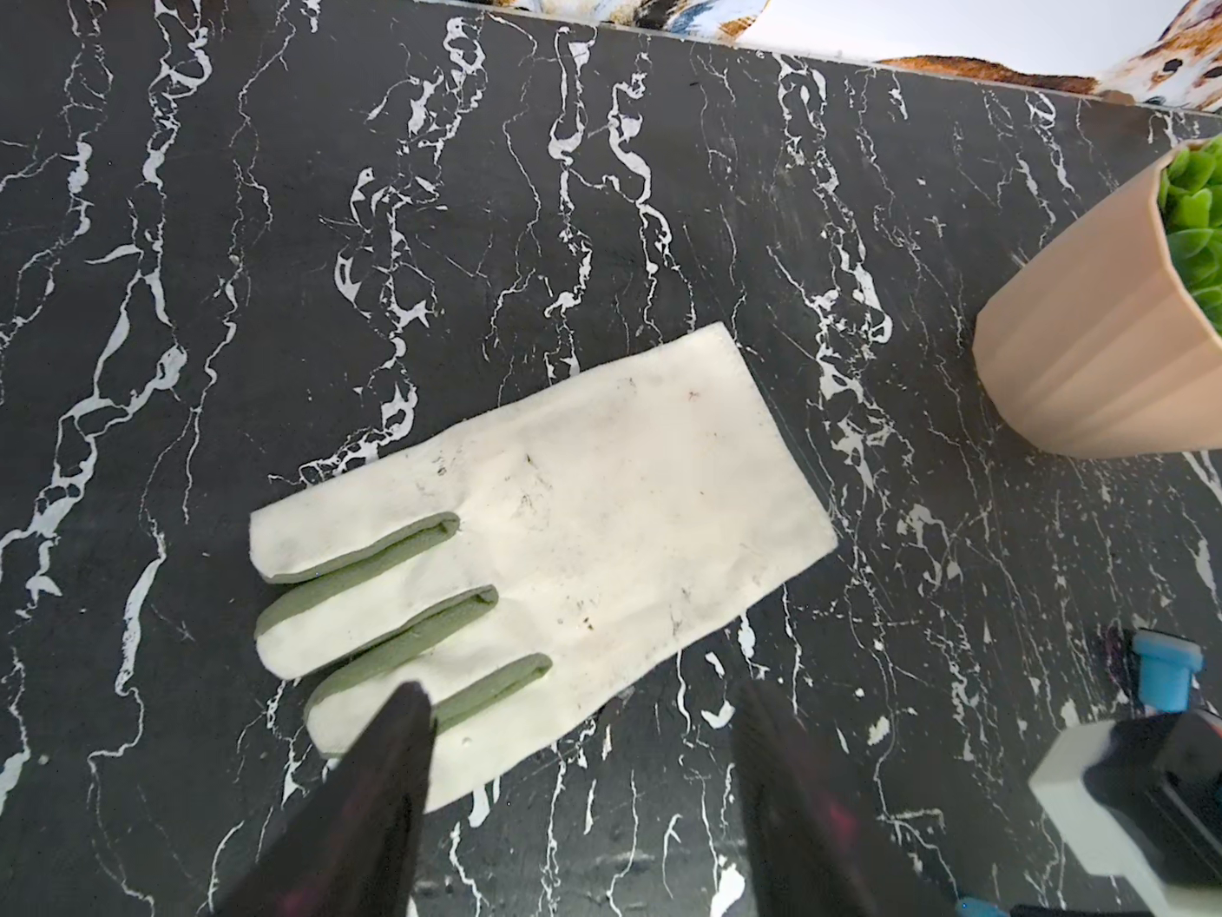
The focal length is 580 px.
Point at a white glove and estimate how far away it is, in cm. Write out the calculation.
Position in the image: (564, 538)
Edges: (359, 653), (776, 428)
Size in pixels = sqrt((776 - 359)**2 + (653 - 428)**2) = 474 px
Physical size ~ 22.3 cm
Depth = focal length * physical size / size in pixels = 580 * 22.3 / 474 = 27.3 cm
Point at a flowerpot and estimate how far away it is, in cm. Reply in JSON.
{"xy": [1107, 368], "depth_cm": 27.9}
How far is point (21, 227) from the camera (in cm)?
27.9
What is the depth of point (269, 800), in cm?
22.6
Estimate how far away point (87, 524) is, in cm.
24.4
